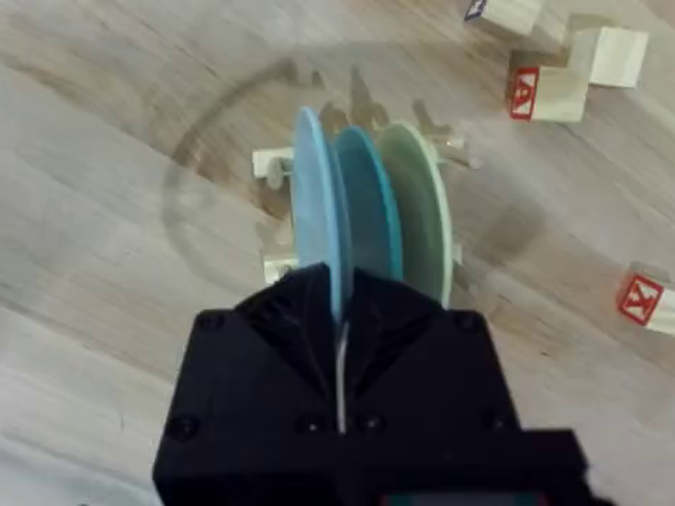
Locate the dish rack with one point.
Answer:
[276,263]

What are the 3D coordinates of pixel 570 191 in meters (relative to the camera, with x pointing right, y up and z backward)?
(0.155, 0.041, -0.342)

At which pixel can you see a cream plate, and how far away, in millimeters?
(421, 211), 231 millimeters

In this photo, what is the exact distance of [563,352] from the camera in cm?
38.0

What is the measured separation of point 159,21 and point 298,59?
7.9 centimetres

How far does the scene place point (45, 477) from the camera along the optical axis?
14.33 inches

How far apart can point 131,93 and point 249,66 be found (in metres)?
0.069

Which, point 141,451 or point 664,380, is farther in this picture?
point 664,380

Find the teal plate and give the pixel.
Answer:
(363,204)

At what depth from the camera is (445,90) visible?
0.312 meters

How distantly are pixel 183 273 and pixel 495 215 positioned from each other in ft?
0.680

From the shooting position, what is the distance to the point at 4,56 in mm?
280

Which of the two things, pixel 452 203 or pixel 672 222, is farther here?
pixel 672 222

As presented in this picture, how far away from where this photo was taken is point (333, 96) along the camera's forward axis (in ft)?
1.005

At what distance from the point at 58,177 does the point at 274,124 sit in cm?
13.2

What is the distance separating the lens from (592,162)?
1.106ft

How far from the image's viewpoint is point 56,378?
0.342m

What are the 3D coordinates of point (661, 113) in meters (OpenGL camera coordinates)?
(0.210, 0.091, -0.332)

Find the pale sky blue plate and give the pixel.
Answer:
(314,183)

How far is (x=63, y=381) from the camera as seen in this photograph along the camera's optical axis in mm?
343

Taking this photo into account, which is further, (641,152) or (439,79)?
(641,152)
